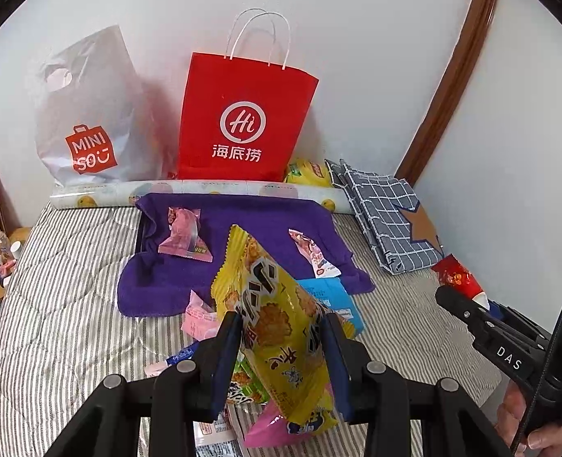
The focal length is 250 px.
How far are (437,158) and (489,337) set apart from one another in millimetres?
723

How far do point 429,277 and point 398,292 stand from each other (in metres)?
0.139

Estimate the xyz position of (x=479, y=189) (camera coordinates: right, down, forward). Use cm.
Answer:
(53.9, -12.3, 52.6)

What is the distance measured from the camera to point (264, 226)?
0.455m

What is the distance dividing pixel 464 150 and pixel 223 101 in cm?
64.9

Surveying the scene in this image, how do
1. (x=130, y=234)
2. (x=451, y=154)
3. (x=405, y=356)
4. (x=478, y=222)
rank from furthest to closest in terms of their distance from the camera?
(x=451, y=154) > (x=478, y=222) > (x=130, y=234) > (x=405, y=356)

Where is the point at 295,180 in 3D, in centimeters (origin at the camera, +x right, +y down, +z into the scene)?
(3.2, -10.8, 55.6)

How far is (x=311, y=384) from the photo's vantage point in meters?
0.107

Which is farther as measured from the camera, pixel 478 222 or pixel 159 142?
pixel 478 222

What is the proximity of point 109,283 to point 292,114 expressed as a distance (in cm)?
41.7

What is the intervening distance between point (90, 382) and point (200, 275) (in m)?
0.211

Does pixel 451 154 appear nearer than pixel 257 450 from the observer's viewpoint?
No

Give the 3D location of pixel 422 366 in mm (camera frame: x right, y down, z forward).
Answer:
(230, 215, 313)

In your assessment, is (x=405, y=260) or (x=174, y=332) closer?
(x=174, y=332)

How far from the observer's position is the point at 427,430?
0.047 metres

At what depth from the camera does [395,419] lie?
4.5 cm

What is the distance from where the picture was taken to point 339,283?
0.327 m

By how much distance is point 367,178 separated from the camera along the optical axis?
63.7 centimetres

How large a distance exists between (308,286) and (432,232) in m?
0.476

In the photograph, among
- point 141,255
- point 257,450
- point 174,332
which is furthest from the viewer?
point 141,255

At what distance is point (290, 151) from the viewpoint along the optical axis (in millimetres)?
499

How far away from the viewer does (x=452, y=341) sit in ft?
1.212

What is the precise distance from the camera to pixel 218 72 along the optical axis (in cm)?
35.6
